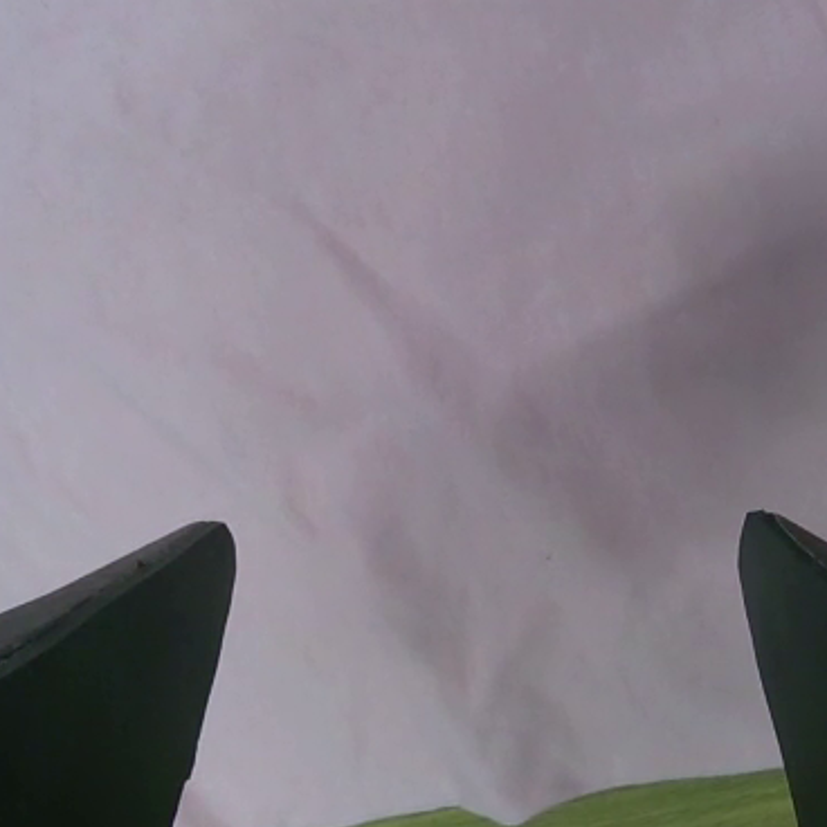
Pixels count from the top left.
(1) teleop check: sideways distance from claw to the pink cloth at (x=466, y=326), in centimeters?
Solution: left by 0.6
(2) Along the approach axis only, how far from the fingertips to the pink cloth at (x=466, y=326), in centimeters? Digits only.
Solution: 7.6
